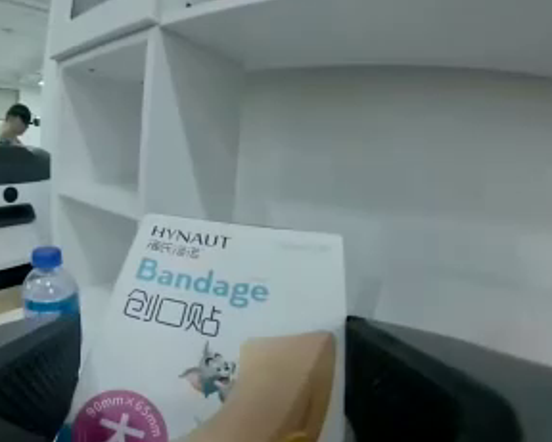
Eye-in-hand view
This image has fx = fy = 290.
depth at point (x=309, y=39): 33.9 centimetres.
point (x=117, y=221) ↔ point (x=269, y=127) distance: 39.7 centimetres.
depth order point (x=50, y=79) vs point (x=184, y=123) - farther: Point (x=50, y=79).
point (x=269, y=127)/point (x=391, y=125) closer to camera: Point (x=391, y=125).
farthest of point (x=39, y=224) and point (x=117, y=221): Point (x=39, y=224).
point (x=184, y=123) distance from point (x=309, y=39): 20.7 centimetres.
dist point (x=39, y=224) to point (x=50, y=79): 85.0 centimetres.
